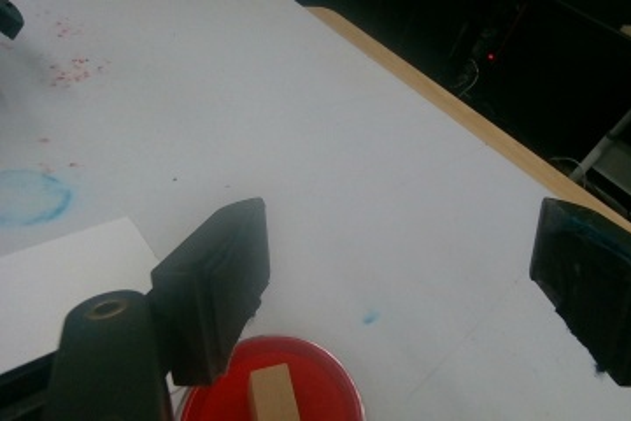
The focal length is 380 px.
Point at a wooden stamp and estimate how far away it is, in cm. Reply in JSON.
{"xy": [270, 393], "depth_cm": 14.3}
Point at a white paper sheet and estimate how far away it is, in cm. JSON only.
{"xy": [60, 271], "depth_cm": 18.7}
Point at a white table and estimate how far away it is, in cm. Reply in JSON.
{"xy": [351, 176], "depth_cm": 31.0}
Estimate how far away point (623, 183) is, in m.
1.466
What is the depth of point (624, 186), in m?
1.463
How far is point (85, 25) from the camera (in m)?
0.343
